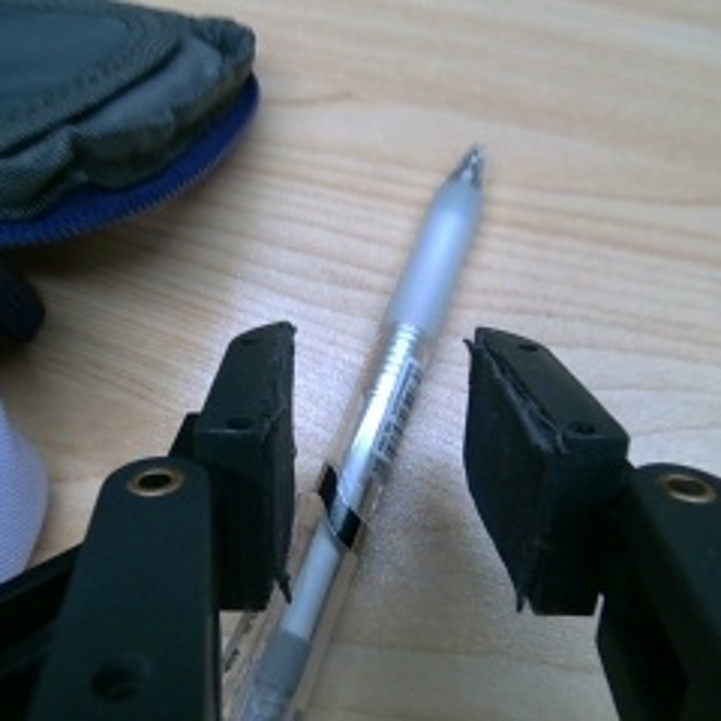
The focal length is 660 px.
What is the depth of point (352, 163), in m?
0.158
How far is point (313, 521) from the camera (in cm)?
11.2
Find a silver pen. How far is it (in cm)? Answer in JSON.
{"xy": [274, 689], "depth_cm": 9.9}
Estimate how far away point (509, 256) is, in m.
0.145
